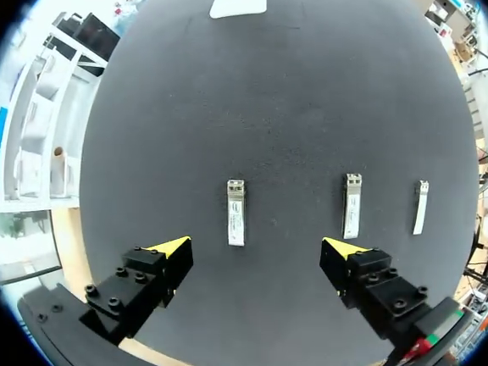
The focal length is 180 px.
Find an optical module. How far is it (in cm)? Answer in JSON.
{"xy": [236, 213], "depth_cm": 14.8}
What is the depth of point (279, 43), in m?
0.16
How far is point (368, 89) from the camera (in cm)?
14.5
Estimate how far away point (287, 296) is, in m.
0.14
